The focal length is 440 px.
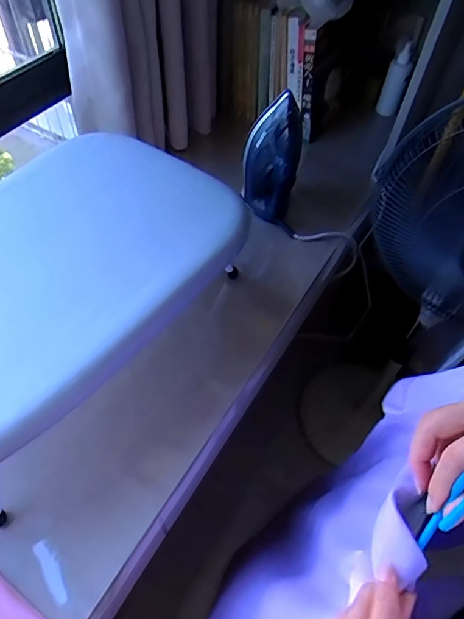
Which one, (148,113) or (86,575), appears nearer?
(86,575)

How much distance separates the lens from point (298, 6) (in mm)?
902

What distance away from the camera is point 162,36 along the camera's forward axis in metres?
0.805

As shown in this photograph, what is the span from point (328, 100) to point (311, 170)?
19.1 centimetres

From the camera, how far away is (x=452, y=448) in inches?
11.24

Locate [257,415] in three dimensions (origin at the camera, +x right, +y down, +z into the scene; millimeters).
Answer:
(78, 327, 1365)

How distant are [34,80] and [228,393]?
0.674 metres

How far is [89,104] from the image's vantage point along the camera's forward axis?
2.644 ft

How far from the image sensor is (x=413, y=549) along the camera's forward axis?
28.6cm

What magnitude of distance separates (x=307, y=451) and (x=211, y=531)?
0.373 meters

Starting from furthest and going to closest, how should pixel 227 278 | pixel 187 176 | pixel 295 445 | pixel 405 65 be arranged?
pixel 295 445 → pixel 405 65 → pixel 227 278 → pixel 187 176

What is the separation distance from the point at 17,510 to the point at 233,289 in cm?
46.3

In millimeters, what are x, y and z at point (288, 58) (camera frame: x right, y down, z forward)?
(119, -526, 923)

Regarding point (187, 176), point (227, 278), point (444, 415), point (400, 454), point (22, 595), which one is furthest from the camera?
point (227, 278)

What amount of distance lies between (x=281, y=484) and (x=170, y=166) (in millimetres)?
1057

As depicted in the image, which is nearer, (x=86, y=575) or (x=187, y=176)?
(x=86, y=575)

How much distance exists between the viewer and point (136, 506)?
0.626 m

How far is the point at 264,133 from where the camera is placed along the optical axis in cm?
74.5

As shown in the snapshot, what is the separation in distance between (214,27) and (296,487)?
1.237 m

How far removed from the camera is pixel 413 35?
916 mm

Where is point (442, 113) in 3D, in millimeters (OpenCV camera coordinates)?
(262, -245, 549)

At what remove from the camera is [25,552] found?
544 mm
